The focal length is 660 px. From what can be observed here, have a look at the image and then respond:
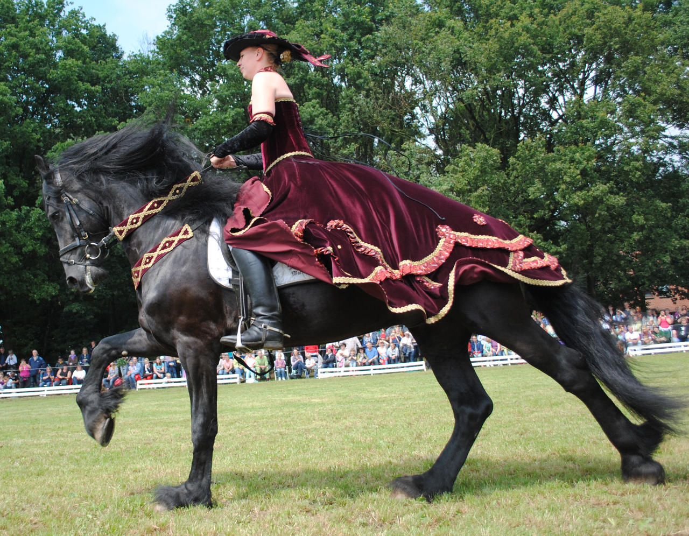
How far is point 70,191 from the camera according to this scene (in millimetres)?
5863

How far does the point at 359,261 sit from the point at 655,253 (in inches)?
1290

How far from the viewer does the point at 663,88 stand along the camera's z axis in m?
33.0

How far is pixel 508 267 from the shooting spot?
527 cm

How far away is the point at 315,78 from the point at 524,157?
1168 cm

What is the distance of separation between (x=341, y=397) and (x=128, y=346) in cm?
998

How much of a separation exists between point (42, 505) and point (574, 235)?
31.6m

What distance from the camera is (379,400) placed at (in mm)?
13844

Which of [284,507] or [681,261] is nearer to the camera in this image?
[284,507]

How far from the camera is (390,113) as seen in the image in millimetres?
35312

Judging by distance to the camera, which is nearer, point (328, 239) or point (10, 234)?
point (328, 239)

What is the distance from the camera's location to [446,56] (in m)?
34.8

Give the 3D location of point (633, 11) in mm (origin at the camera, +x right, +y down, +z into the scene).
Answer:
(15324, -13639, 35000)

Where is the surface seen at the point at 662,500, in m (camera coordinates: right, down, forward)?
(2.20, 1.61, 4.57)

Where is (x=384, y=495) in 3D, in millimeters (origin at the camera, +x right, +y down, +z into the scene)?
(310, 1781, 5164)

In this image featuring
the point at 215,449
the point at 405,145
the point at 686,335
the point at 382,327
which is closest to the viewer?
the point at 382,327

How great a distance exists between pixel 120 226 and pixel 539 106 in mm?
35221

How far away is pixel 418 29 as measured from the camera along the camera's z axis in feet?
118

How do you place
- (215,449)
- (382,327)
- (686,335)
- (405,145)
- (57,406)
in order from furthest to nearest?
(405,145)
(686,335)
(57,406)
(215,449)
(382,327)

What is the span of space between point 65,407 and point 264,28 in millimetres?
26369

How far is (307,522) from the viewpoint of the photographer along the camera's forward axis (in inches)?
173

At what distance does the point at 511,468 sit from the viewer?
606cm
